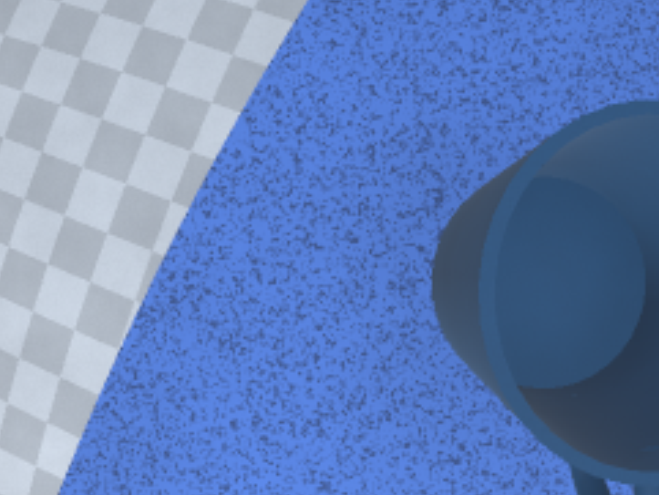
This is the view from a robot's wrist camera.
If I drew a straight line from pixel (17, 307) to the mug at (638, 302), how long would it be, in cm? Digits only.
22.1
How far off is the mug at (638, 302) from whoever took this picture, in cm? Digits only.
22.0
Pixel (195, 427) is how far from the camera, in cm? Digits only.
23.3
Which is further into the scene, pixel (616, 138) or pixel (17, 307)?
pixel (17, 307)
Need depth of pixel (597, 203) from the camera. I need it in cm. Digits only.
22.2
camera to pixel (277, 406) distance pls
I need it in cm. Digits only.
23.1
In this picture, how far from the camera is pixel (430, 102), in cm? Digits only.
23.1
